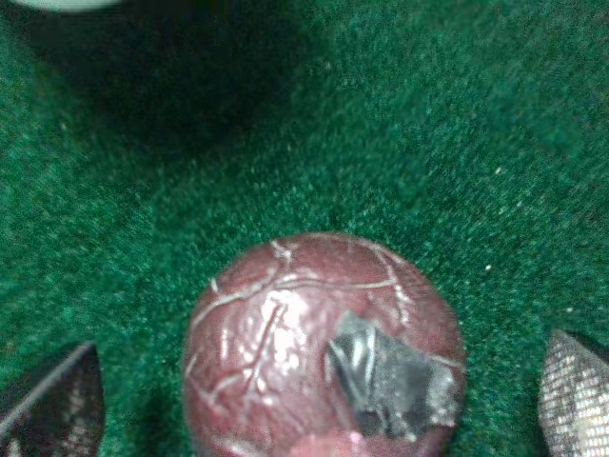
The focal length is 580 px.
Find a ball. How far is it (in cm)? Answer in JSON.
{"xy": [285, 333], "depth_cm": 10.7}
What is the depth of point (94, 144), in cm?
15.5
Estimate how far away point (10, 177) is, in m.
0.15
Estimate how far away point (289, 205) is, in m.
0.16
